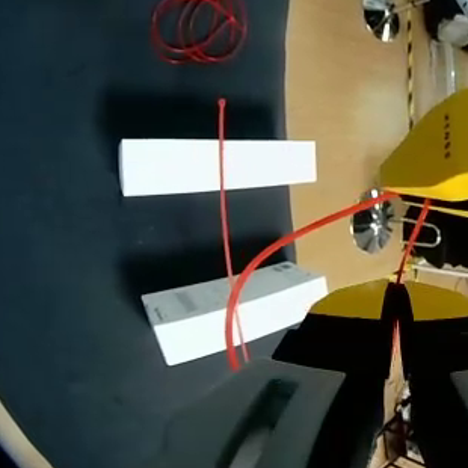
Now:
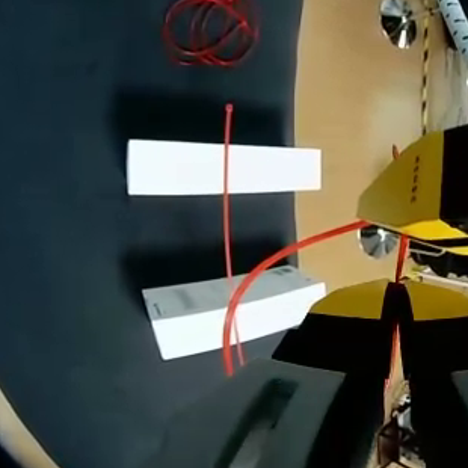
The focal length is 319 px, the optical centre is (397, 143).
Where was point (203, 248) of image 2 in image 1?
[201, 248]
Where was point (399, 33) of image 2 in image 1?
[382, 27]
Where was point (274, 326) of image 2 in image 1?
[273, 325]
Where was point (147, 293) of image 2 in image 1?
[146, 298]
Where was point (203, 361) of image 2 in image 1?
[205, 365]
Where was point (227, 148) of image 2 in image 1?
[221, 143]
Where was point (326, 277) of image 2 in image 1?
[326, 271]
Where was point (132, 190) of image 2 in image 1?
[127, 192]
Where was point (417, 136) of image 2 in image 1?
[405, 128]
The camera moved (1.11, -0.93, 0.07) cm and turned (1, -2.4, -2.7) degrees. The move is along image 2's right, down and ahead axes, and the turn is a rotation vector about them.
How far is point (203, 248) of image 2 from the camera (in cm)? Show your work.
In image 1: (201, 248)
Lens distortion: too large to triangulate
Depth by eye: about 41.3 cm
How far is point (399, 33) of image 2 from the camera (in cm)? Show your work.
In image 1: (382, 27)
Lens distortion: too large to triangulate
Depth by eye: about 202.8 cm
